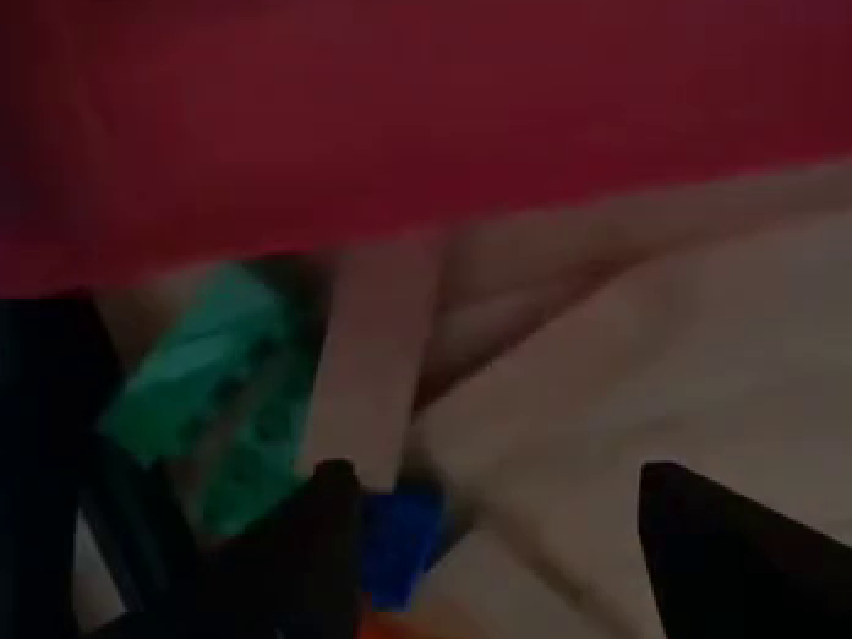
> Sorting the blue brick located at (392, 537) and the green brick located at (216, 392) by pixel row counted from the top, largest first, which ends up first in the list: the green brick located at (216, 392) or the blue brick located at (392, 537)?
the blue brick
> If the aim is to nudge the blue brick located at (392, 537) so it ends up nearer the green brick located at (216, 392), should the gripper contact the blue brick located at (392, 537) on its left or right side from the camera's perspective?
right
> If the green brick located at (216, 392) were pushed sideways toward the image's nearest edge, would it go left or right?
left
